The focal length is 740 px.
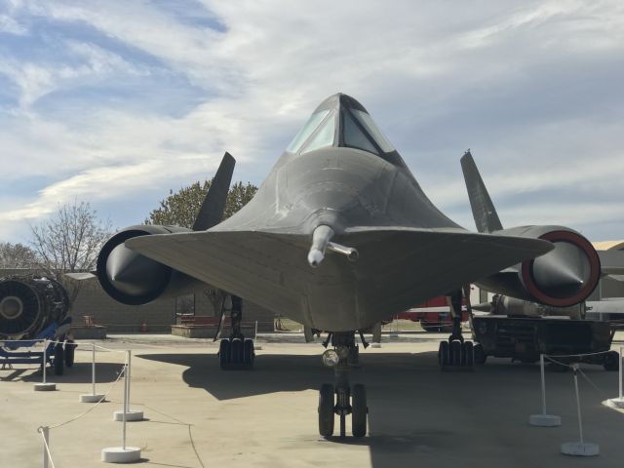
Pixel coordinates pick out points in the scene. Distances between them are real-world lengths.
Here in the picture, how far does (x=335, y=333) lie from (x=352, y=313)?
4.21 feet

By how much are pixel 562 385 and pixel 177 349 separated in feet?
40.5

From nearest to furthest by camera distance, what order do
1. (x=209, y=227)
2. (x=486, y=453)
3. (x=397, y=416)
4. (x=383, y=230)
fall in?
(x=383, y=230) < (x=486, y=453) < (x=397, y=416) < (x=209, y=227)

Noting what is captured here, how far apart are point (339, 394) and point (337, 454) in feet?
2.21

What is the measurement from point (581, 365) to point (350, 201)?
12408 millimetres

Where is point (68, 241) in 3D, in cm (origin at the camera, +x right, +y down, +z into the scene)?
(-1166, 35, 3566)

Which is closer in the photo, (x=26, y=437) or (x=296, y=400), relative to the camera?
(x=26, y=437)

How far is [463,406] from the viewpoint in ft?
34.1

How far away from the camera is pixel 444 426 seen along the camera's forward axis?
8.71 metres

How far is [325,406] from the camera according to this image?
7520 mm

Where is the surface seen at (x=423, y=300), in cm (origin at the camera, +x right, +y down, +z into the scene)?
(102, 61, 680)

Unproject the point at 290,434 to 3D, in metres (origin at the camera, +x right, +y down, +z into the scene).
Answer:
(-0.24, 2.17, 8.07)

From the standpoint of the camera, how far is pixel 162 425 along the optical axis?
8.65 metres

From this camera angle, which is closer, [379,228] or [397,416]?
[379,228]

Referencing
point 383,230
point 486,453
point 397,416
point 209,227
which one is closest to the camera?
point 383,230

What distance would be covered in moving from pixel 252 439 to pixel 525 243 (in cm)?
360

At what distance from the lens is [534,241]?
6203 mm

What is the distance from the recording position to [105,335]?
98.9 feet

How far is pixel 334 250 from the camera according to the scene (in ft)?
15.9

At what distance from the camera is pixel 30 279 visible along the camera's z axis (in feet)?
48.5

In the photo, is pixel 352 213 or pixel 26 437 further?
pixel 26 437

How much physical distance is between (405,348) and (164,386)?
479 inches

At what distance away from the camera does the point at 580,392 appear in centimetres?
1199
